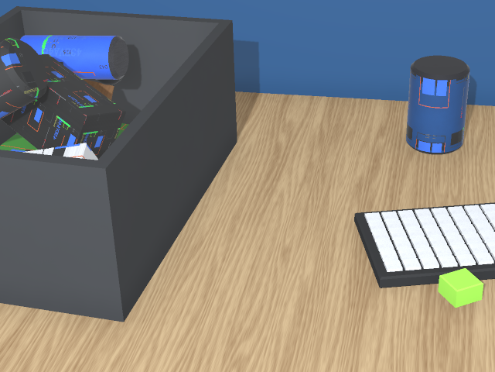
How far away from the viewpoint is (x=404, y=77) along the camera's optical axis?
1307 mm

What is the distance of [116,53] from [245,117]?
0.837 feet

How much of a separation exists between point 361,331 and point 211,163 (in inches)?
13.32

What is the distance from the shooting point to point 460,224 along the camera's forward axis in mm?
1000

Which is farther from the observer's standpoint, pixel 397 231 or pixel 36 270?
pixel 397 231

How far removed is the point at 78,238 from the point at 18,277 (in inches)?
3.59

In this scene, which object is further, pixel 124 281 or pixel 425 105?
pixel 425 105

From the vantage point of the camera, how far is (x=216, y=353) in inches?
33.31

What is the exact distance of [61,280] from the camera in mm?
887

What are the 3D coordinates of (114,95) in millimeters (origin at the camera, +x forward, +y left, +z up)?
(1227, 179, 121)

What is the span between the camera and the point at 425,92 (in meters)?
1.137

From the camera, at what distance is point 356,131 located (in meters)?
1.243

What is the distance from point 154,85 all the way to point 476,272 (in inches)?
19.69

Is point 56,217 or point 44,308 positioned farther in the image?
point 44,308

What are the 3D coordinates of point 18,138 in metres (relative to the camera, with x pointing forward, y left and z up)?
(1.119, 0.281, 0.058)

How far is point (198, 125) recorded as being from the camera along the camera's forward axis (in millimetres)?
1054

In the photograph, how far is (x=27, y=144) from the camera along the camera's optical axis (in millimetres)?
1103
